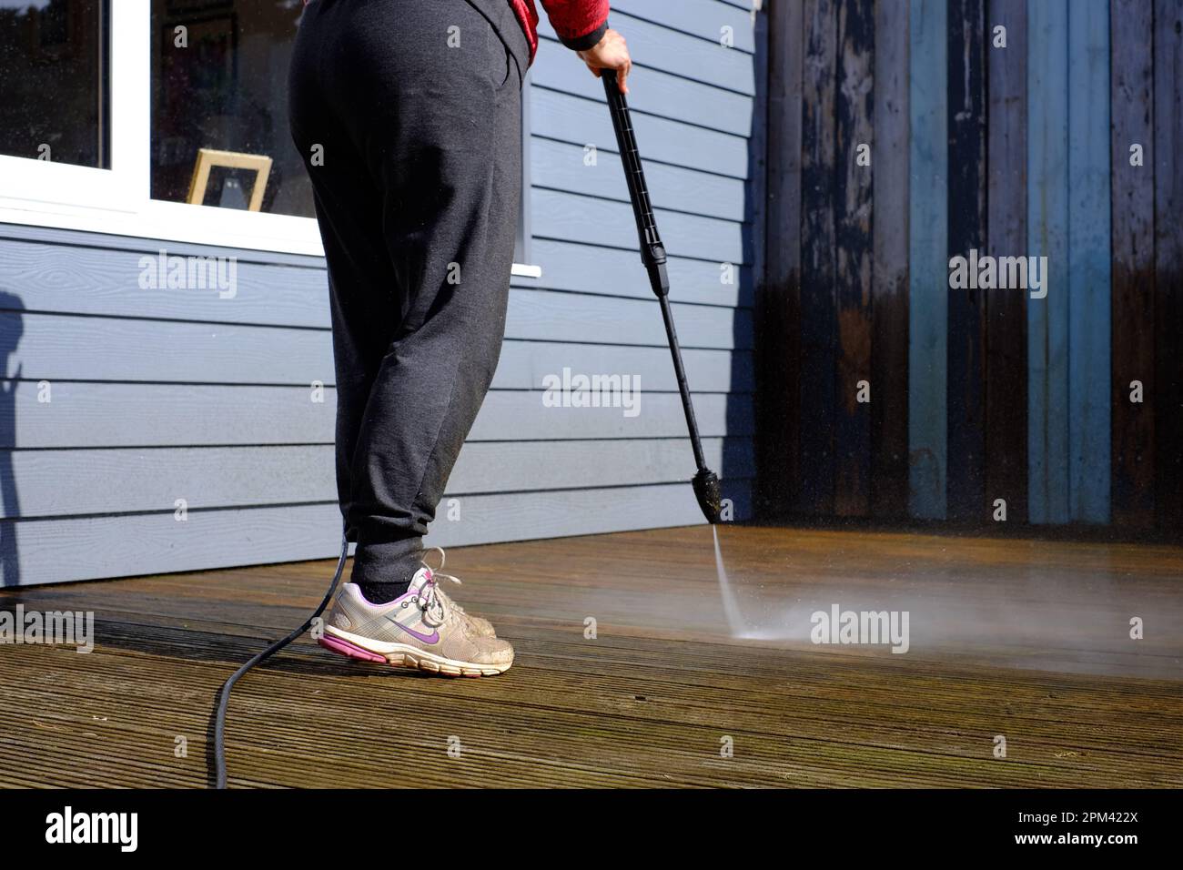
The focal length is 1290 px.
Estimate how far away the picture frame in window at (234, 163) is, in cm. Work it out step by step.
Edge pixels: (192, 176), (267, 185)
Real size ≈ 19.1 cm
Size in the image = √((267 − 192)² + (185 − 176)²) = 76 px
Distance from the camera = focal length × real size / size in the image = 1290 × 19.1 / 76 = 324.2 cm
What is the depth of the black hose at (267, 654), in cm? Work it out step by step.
Edge pixels: (345, 540), (209, 782)
Real size ≈ 31.3 cm
Size in the image = √((345 − 209)² + (782 − 540)²) = 278 px
Distance from the camera = focal length × real size / size in the image = 1290 × 31.3 / 278 = 145.2 cm
